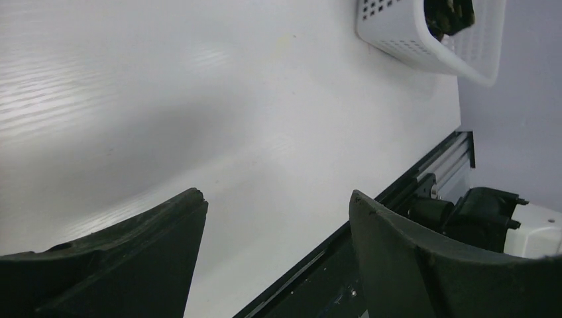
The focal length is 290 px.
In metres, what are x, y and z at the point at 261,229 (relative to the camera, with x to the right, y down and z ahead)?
(-0.025, 0.071, 0.303)

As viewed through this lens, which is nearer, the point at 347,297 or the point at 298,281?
the point at 298,281

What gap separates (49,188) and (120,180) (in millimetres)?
42

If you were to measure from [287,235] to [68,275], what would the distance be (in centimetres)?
28.0

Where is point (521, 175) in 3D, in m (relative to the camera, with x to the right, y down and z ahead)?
(0.518, 0.029, 0.623)

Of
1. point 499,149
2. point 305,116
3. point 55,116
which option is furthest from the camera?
point 499,149

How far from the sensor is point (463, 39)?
0.468m

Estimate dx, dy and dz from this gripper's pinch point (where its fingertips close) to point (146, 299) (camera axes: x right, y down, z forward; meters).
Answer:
(-0.038, 0.026, -0.061)

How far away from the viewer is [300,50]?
1.053 feet

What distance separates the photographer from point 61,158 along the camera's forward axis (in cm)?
19.1

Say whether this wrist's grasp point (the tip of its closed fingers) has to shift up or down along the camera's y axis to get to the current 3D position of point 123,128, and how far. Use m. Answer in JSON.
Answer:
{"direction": "up", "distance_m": 0.042}

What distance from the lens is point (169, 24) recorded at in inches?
9.04

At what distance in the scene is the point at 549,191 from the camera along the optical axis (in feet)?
1.956

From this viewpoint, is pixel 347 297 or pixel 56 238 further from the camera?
pixel 347 297

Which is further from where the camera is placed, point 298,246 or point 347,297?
point 347,297

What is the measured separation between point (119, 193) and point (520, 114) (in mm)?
716

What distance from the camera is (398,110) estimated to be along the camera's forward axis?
46.4cm

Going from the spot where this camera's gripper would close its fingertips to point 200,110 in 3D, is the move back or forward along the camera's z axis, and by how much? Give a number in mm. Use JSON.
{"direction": "forward", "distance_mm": 102}

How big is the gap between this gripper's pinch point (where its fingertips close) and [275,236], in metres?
0.178

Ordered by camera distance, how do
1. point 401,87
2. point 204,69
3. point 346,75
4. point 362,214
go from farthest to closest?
point 401,87 > point 346,75 > point 204,69 > point 362,214

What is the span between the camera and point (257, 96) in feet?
0.948

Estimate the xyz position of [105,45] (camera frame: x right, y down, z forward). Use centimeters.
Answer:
(-12.8, -8.3, 20.3)

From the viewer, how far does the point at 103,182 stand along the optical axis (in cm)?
20.8

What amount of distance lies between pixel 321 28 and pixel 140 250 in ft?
1.068

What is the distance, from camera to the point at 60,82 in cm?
18.8

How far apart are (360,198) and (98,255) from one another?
0.097 metres

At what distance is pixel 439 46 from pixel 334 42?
118mm
